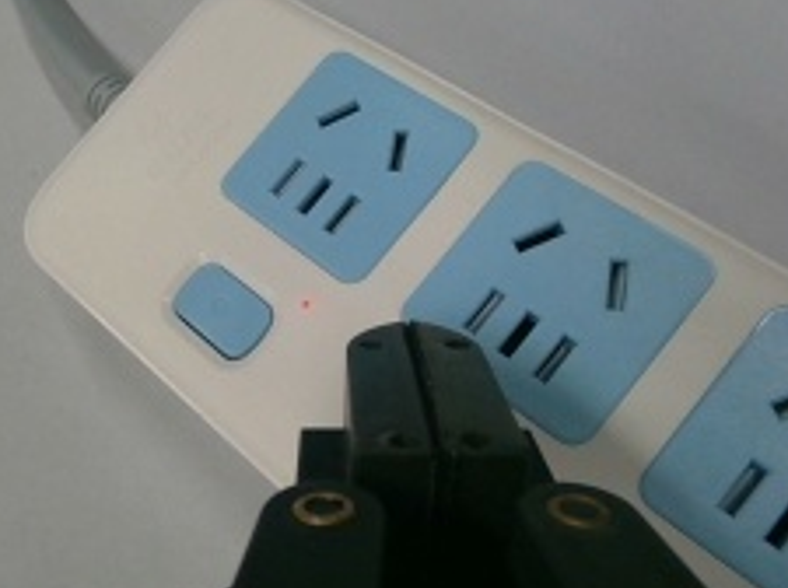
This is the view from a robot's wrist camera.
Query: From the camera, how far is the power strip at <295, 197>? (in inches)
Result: 5.1 inches.
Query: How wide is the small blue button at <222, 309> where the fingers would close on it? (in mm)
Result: Maybe 11 millimetres.
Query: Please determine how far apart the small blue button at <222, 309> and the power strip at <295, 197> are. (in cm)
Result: I'd say 2.3 centimetres.
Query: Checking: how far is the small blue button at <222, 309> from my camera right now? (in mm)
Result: I'd say 128 millimetres.
